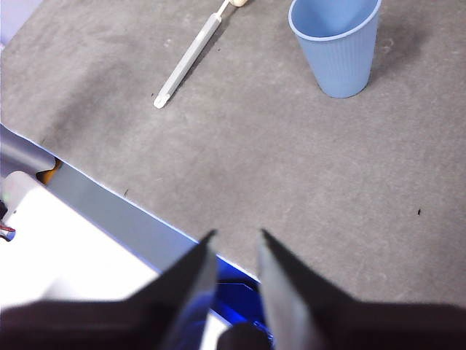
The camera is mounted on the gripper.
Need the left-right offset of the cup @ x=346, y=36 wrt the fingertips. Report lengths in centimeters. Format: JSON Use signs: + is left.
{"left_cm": -9.3}
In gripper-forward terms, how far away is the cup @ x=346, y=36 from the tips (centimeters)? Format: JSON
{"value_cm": 19.1}
